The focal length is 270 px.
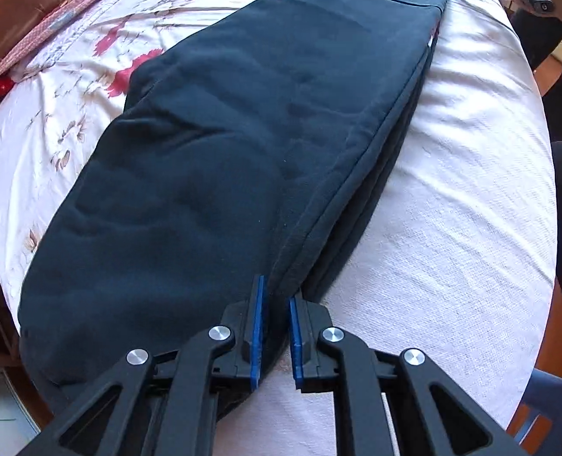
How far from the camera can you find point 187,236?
15.4 centimetres

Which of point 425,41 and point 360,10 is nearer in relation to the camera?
point 425,41

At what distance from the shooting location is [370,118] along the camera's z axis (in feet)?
0.551

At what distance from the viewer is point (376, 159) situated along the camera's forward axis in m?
0.163

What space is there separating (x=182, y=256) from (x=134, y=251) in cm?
3.7

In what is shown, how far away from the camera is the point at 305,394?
0.450 feet

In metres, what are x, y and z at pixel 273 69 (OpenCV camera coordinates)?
(-0.005, -0.137, 0.200)

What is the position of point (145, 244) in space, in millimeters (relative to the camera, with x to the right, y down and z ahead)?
(-87, 11, 154)

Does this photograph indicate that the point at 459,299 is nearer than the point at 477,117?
Yes

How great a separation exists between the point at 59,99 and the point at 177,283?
455 mm

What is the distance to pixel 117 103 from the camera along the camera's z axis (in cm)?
24.7

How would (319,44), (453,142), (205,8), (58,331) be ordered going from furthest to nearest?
(205,8), (319,44), (453,142), (58,331)

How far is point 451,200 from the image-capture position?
0.161 meters

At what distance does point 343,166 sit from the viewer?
15.2 centimetres

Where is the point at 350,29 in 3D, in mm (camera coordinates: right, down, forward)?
(74, -202, 210)

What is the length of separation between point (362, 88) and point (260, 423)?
25.1cm

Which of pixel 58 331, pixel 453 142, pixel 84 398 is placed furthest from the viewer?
pixel 453 142

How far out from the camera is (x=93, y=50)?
1.152 ft

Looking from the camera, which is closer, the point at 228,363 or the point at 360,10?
the point at 228,363

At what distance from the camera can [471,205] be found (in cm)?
15.8

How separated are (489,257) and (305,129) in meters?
0.164

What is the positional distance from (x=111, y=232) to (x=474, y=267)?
0.835 feet

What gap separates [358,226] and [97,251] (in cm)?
18.0
